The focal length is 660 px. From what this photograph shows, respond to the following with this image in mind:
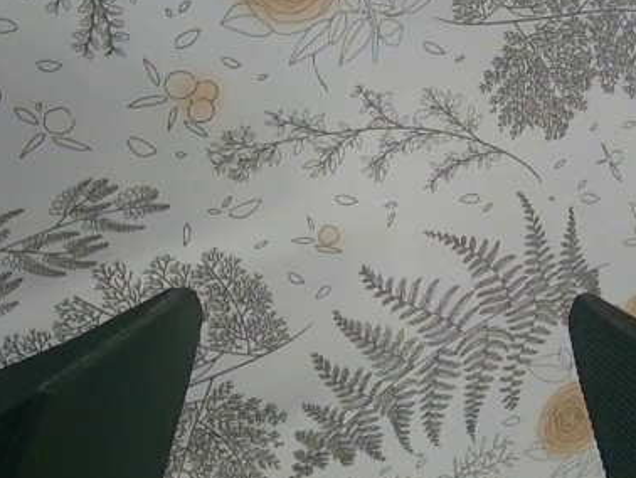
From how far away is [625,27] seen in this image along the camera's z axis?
9.98 inches

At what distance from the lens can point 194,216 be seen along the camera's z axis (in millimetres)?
222

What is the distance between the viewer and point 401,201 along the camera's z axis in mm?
244

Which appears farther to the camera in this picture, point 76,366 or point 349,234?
point 349,234

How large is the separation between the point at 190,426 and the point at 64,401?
0.156 m

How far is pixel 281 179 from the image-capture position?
22.8 cm

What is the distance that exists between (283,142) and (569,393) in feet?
0.597

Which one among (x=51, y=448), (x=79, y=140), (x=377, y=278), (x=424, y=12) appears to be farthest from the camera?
(x=377, y=278)

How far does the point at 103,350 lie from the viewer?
109 millimetres

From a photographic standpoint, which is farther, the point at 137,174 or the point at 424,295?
the point at 424,295

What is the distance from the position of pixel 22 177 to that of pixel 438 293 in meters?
0.152

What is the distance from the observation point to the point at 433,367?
10.61 inches

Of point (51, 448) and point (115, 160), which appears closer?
point (51, 448)

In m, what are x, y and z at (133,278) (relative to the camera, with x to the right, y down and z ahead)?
(-0.059, 0.013, 0.222)

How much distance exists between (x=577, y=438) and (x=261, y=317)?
0.574 ft

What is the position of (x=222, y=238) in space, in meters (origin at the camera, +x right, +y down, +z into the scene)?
(-0.032, 0.000, 0.227)

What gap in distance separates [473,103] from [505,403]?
13.4 centimetres

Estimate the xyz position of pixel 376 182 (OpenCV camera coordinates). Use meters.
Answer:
(0.021, -0.020, 0.239)

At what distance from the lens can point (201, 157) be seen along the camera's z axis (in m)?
0.217

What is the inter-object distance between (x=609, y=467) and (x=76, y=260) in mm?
165

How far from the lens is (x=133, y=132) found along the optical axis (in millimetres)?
209

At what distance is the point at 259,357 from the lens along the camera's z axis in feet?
0.801

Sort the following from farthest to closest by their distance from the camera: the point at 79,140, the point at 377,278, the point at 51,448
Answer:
the point at 377,278
the point at 79,140
the point at 51,448
